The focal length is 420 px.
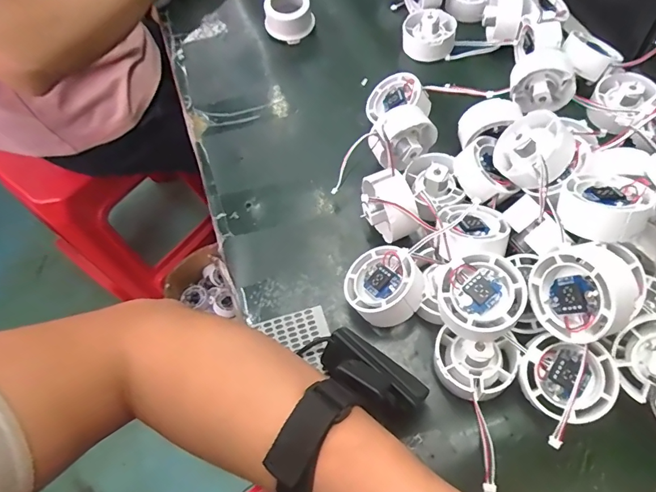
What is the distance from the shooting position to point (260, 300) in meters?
0.34

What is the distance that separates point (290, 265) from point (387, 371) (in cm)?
12.5

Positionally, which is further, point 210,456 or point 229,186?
point 229,186

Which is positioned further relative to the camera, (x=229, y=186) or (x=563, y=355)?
(x=229, y=186)

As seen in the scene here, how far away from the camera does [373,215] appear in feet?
1.06

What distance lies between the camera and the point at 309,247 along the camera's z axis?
0.36 meters

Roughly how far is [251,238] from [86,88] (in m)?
0.49

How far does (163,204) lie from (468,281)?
1.34 m

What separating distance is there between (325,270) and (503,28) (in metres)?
0.30

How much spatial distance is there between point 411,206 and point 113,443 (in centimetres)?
104.7

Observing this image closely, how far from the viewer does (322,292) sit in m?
0.33

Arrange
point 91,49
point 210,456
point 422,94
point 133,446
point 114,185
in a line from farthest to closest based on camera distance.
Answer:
point 133,446, point 114,185, point 91,49, point 422,94, point 210,456

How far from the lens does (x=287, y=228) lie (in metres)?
0.37

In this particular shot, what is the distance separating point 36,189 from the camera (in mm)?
894

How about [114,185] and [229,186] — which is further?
[114,185]

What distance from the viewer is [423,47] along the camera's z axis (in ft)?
1.41

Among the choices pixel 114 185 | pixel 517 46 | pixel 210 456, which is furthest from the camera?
pixel 114 185

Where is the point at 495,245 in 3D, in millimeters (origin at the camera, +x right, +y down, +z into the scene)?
(121, 0, 296)

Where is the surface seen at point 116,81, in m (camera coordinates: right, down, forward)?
(-0.336, -0.264, 0.708)

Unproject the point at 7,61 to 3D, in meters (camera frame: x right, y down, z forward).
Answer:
(-0.311, -0.180, 0.440)

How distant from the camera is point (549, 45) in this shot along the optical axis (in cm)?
37.6

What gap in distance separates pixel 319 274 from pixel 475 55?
29.5cm

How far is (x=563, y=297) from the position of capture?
0.24 metres
